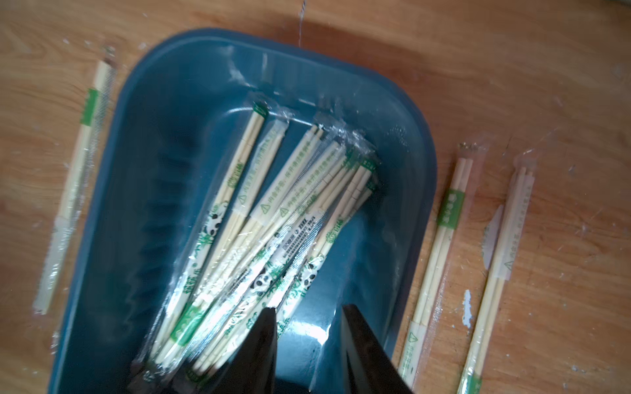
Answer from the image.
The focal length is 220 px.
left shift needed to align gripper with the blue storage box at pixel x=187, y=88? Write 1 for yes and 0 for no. 1
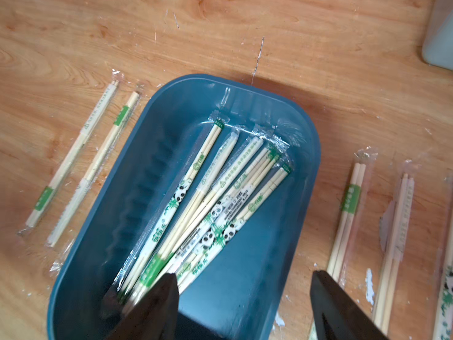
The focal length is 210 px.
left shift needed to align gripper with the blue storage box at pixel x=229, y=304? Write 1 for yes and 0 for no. 1
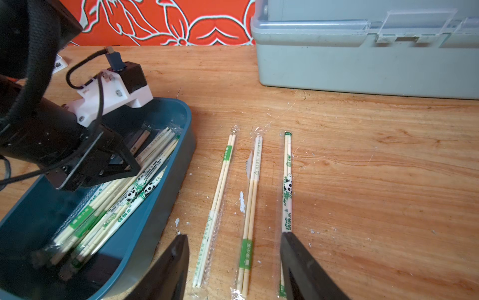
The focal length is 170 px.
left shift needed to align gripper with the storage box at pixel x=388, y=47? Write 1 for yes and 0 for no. 0
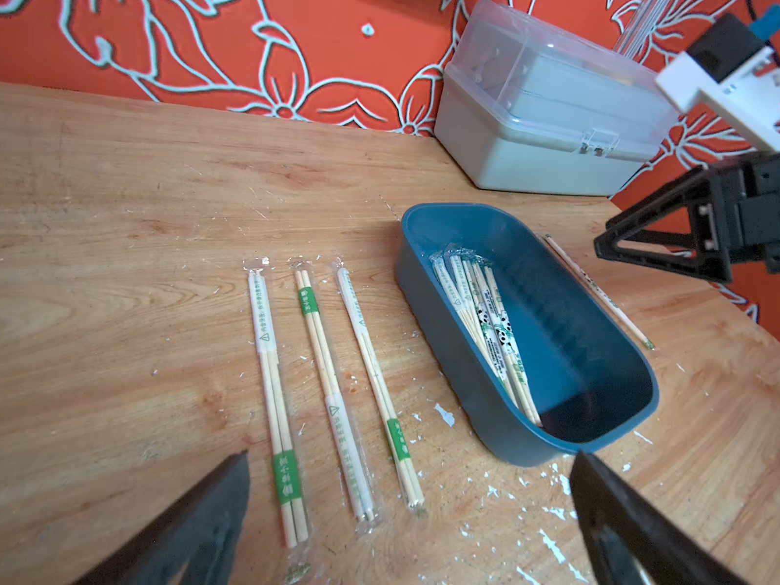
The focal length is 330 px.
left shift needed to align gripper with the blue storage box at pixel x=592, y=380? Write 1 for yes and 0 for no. 0
